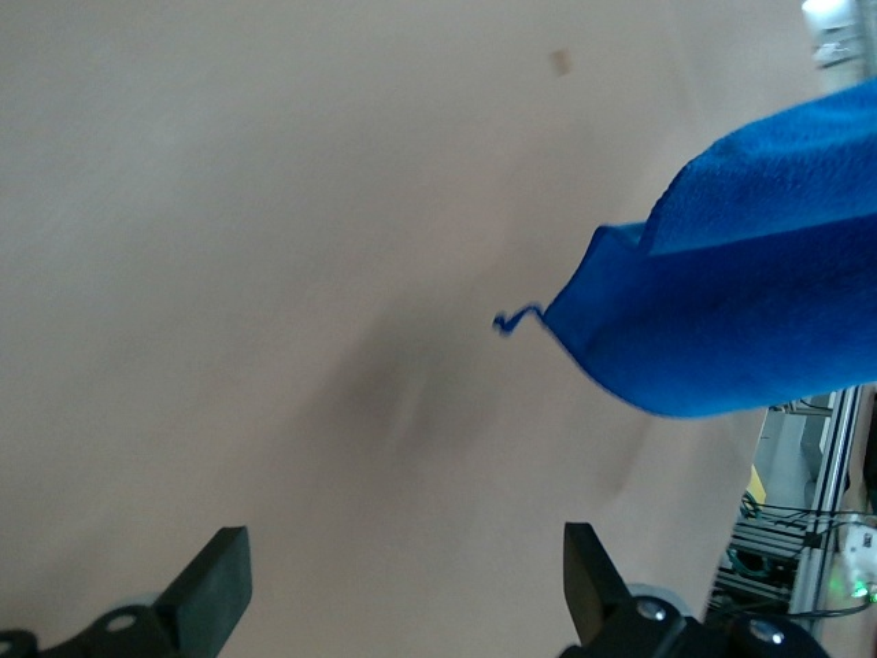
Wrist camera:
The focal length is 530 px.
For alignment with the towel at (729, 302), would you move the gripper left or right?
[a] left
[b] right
b
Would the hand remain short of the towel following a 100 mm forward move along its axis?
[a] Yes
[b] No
b
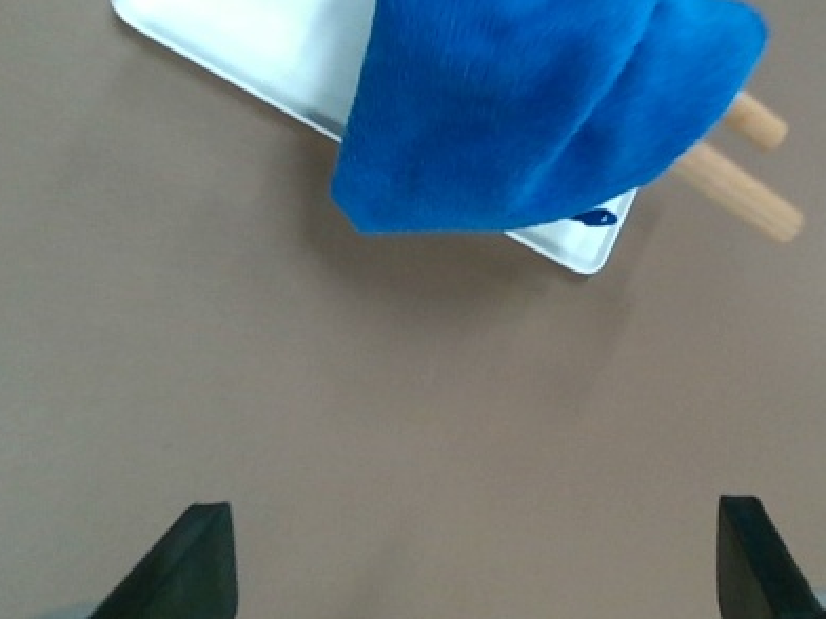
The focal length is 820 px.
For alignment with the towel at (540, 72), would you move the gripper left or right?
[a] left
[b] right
b
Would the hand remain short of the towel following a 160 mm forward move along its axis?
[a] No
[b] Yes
a
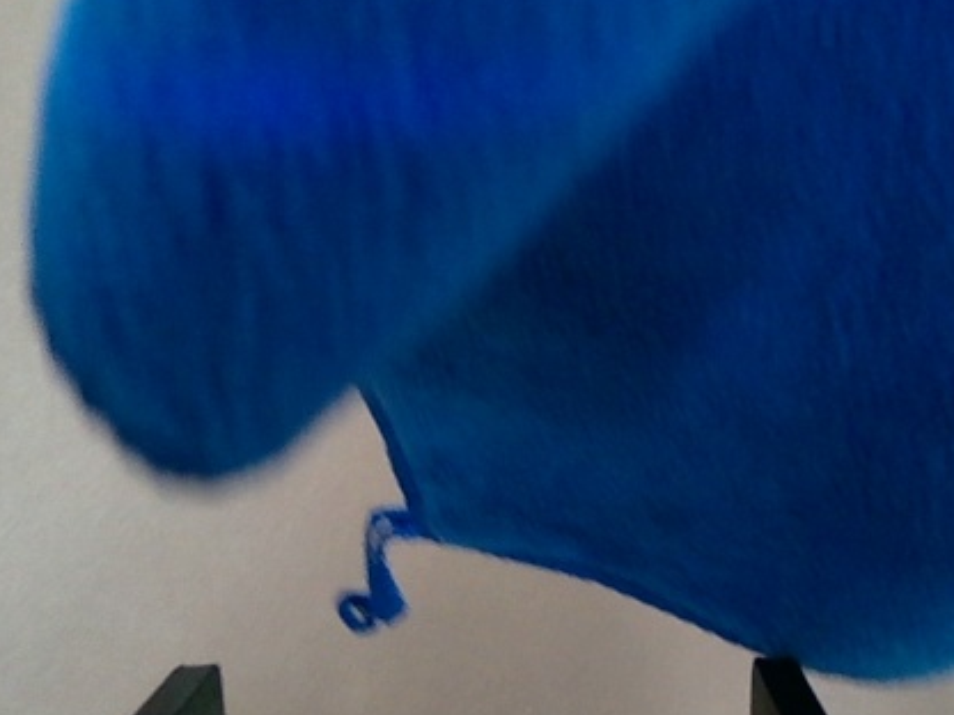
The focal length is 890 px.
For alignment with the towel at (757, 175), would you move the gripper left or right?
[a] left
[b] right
b
